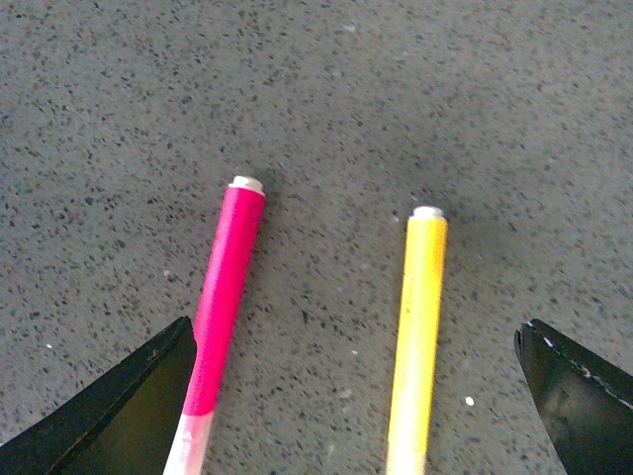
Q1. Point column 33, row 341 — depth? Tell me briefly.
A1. Seen from the camera, point column 33, row 341 lies at a depth of 16.9cm.

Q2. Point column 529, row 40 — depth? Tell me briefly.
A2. Seen from the camera, point column 529, row 40 lies at a depth of 17.7cm.

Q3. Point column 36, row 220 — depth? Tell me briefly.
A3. Seen from the camera, point column 36, row 220 lies at a depth of 17.3cm.

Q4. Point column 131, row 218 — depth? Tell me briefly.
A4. Seen from the camera, point column 131, row 218 lies at a depth of 17.2cm.

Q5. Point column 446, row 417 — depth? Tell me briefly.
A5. Seen from the camera, point column 446, row 417 lies at a depth of 16.1cm.

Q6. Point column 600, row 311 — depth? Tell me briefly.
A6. Seen from the camera, point column 600, row 311 lies at a depth of 16.3cm.

